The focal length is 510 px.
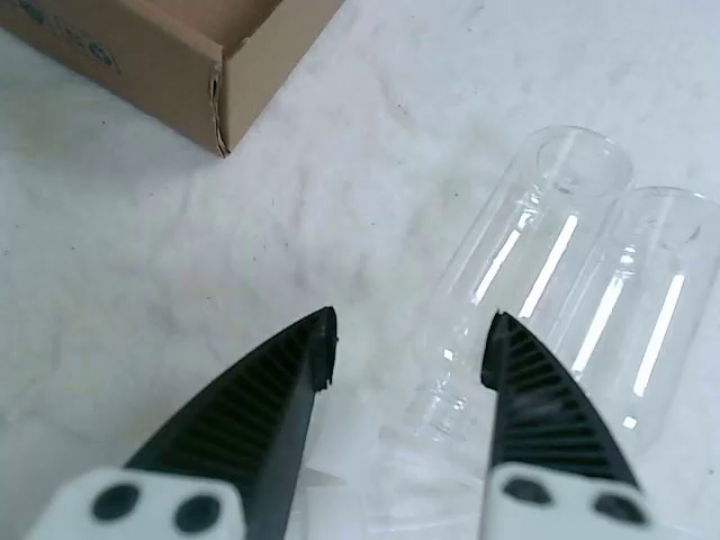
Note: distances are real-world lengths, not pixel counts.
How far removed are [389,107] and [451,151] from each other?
0.033 metres

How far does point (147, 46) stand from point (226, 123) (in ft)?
0.109

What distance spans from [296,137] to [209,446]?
0.474 feet

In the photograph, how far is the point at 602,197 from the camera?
24.0cm

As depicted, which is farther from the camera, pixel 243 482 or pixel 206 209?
pixel 206 209

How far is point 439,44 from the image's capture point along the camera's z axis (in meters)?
0.245

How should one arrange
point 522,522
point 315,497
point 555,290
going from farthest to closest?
point 555,290 → point 315,497 → point 522,522

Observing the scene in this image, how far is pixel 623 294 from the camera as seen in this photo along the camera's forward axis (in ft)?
0.735

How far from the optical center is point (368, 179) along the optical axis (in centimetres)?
20.7

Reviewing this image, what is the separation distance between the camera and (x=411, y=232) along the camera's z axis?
8.05 inches

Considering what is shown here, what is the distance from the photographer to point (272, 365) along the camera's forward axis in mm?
114

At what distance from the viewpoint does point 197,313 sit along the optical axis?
17.5cm

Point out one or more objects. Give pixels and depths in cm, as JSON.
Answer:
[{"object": "open box", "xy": [169, 51], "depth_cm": 15.7}]

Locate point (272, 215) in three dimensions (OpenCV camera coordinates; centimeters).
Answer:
(-3.7, -2.1, 19.2)

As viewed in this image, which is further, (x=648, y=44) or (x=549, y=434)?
(x=648, y=44)

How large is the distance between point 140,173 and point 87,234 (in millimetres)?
29

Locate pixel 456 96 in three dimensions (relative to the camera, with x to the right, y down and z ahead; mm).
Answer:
(40, -82, 238)

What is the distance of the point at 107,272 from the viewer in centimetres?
17.3
